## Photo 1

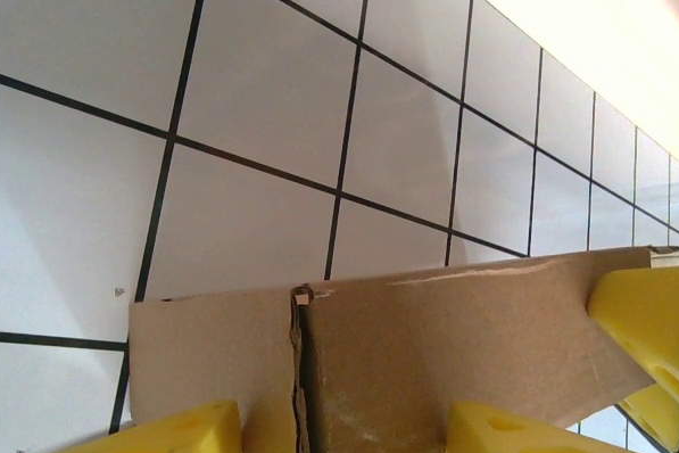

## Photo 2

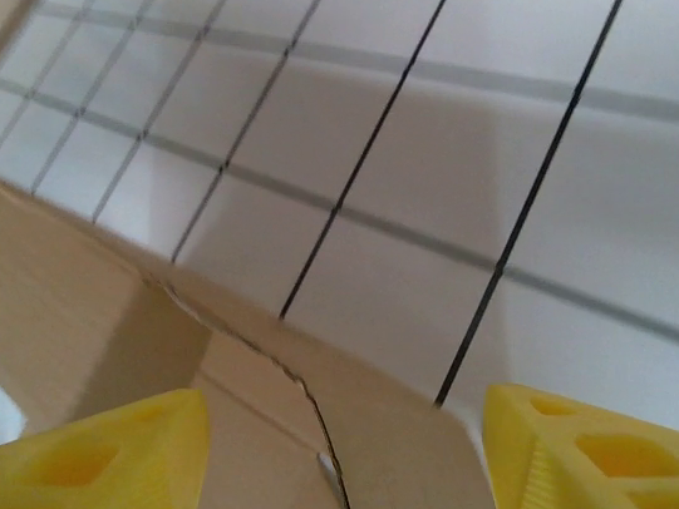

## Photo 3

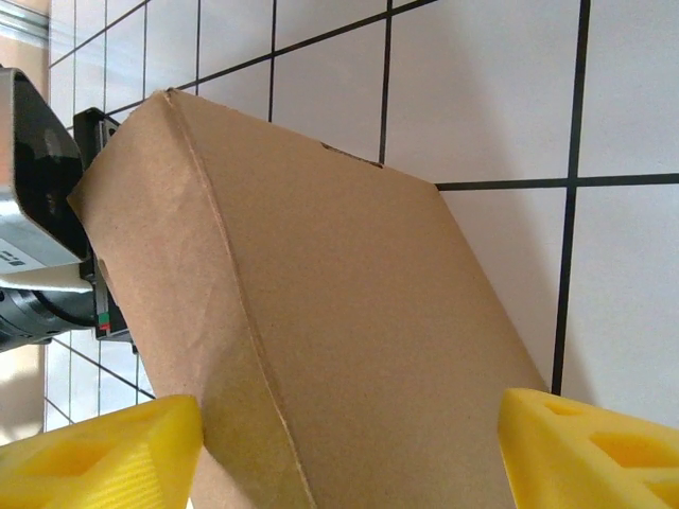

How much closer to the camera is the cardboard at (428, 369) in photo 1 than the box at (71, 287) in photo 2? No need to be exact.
2 inches.

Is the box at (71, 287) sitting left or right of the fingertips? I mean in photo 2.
Left.

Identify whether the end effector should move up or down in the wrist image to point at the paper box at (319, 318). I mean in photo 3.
Up.

